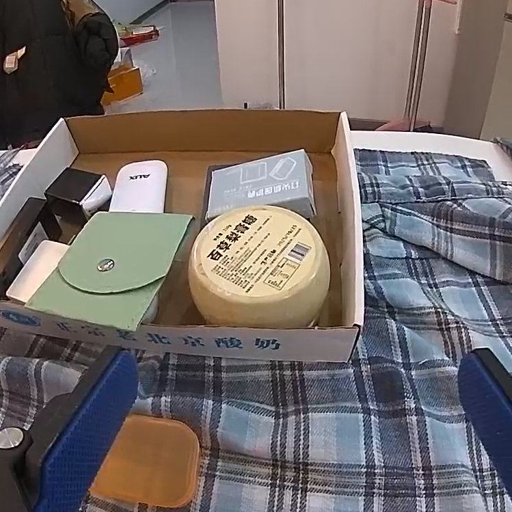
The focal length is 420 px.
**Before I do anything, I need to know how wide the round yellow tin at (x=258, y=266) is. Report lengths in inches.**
2.7 inches

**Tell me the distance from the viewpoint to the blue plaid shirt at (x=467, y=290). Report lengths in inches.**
9.9 inches

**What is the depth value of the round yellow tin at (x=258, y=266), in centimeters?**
20.0 centimeters

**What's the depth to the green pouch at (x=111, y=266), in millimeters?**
211 millimeters

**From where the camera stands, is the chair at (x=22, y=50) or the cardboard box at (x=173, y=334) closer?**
the cardboard box

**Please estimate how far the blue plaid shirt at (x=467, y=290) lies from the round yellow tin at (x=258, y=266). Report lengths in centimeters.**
14.0 centimeters

